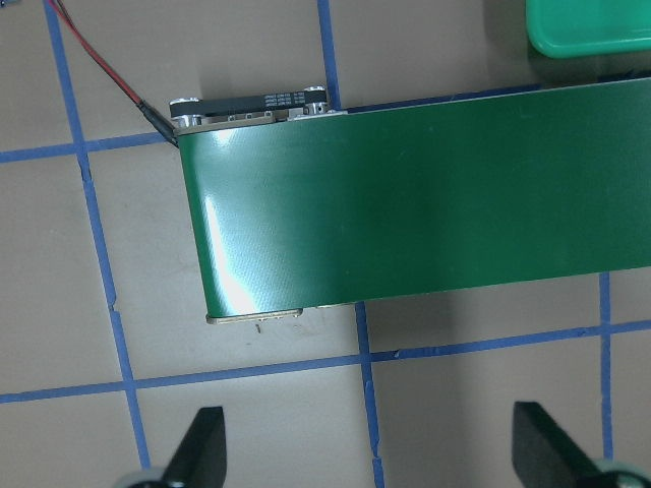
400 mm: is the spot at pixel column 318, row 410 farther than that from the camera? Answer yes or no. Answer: yes
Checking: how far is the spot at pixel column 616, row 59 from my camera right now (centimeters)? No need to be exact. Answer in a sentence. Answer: The estimated depth of the spot at pixel column 616, row 59 from the camera is 42 cm.
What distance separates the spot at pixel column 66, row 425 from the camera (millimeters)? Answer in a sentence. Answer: Measured from the camera, the spot at pixel column 66, row 425 is 485 mm away.
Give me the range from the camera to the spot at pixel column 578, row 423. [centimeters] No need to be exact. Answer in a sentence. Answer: From where the picture was taken, the spot at pixel column 578, row 423 is about 49 cm away.
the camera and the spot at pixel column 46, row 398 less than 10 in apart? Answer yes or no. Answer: no
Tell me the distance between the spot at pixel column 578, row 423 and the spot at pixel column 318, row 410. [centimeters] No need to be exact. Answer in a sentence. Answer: The real-world distance between the spot at pixel column 578, row 423 and the spot at pixel column 318, row 410 is approximately 27 cm.
